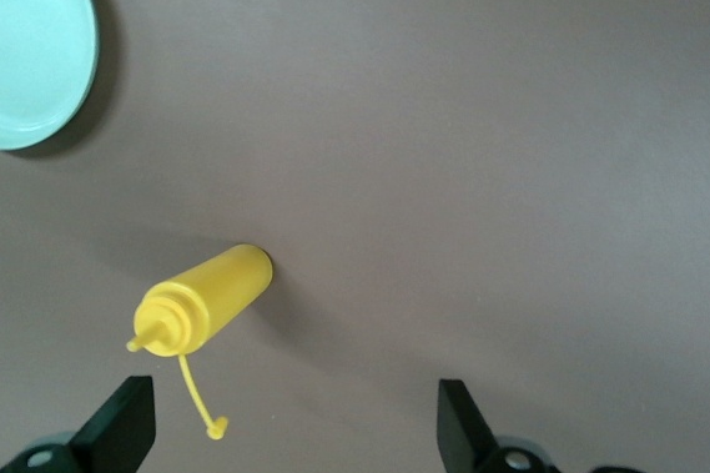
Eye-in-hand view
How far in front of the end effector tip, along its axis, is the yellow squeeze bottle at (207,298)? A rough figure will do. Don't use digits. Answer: Six inches
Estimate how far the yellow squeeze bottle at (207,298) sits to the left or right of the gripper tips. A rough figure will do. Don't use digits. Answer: Three inches to the left
